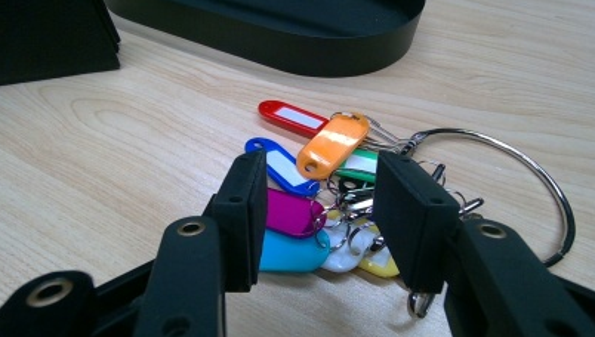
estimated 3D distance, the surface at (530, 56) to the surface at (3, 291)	350 mm.
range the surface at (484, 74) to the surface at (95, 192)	259 mm.
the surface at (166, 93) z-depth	206 mm.
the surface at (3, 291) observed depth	127 mm.
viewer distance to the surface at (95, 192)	158 mm.
